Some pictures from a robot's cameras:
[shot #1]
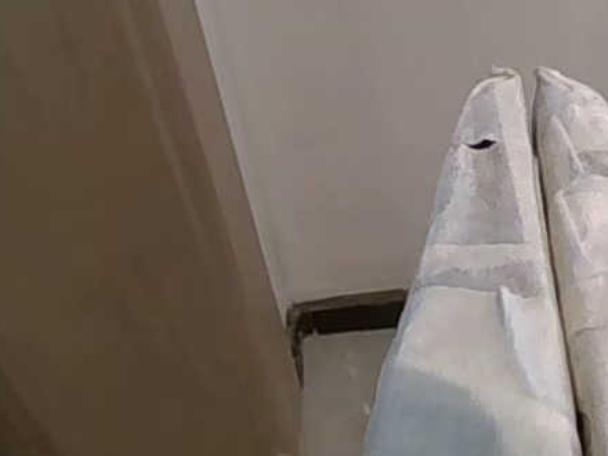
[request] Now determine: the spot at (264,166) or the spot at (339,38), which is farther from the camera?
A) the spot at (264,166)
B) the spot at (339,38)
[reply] A) the spot at (264,166)
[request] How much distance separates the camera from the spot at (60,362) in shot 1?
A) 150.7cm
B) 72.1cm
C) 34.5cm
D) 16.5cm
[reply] B) 72.1cm
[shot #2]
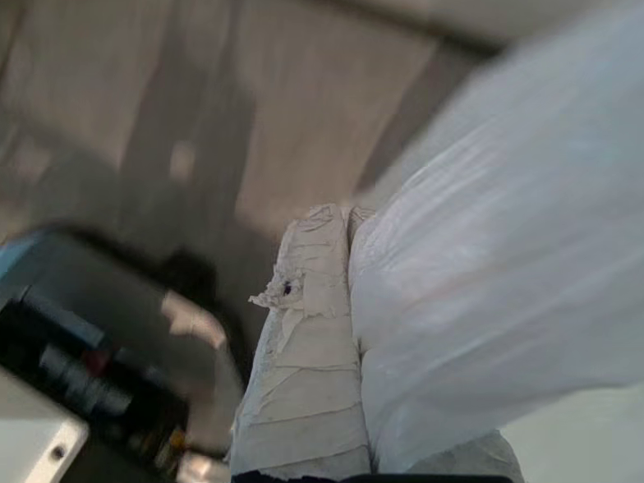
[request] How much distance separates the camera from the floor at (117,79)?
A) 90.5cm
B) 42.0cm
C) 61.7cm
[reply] A) 90.5cm
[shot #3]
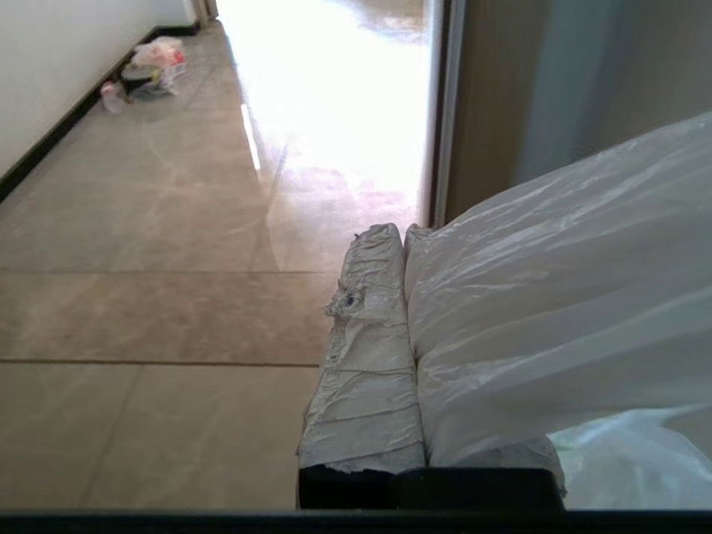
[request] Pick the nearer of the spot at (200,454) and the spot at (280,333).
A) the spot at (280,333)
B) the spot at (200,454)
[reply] B) the spot at (200,454)
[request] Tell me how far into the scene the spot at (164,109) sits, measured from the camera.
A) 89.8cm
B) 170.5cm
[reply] B) 170.5cm
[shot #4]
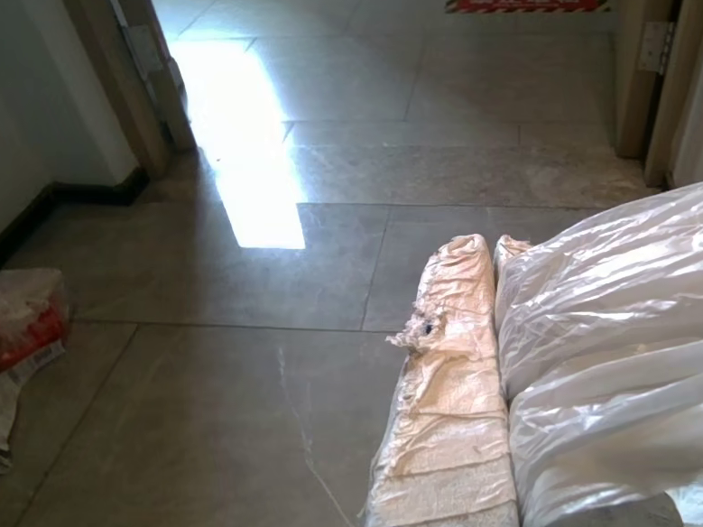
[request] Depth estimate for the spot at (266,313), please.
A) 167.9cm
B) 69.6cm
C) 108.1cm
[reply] C) 108.1cm
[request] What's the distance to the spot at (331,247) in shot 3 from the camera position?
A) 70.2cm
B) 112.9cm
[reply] B) 112.9cm
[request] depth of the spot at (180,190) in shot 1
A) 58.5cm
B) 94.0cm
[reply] A) 58.5cm
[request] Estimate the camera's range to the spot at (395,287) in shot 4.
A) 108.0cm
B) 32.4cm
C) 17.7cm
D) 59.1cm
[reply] A) 108.0cm
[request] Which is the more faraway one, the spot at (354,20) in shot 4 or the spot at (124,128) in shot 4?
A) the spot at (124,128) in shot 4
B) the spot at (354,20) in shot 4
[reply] B) the spot at (354,20) in shot 4
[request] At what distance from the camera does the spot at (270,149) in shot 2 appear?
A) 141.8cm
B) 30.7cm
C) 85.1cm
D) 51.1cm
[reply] C) 85.1cm
